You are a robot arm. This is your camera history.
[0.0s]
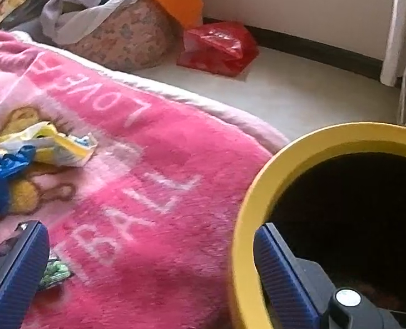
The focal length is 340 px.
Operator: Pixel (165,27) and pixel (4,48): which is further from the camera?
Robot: pixel (165,27)
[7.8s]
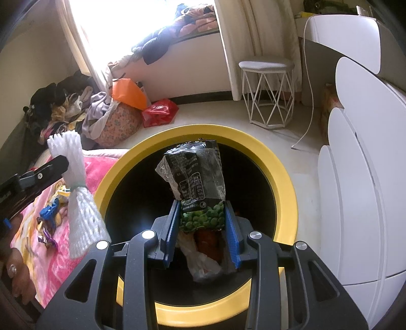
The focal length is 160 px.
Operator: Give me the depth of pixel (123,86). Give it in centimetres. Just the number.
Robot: 120.8
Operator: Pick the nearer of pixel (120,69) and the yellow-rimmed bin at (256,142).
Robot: yellow-rimmed bin at (256,142)
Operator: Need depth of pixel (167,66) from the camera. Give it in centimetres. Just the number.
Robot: 123.2
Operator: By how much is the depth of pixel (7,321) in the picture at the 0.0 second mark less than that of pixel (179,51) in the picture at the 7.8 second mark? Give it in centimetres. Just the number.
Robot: 100.8
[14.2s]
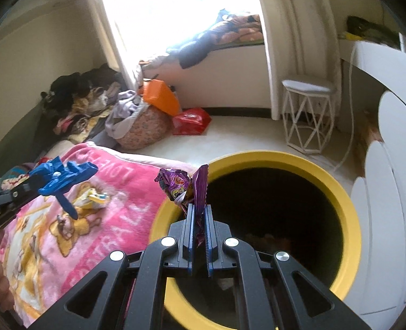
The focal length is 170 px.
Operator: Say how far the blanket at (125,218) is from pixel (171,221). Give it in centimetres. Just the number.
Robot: 12.3
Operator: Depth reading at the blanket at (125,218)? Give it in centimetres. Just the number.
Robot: 27.4
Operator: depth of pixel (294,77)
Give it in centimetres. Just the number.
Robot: 81.6
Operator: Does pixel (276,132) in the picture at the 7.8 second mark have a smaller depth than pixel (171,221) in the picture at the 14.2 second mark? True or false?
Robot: false
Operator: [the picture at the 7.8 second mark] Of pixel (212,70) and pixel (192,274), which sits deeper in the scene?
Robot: pixel (212,70)
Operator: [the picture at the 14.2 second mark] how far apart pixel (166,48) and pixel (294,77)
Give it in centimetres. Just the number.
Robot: 137.6
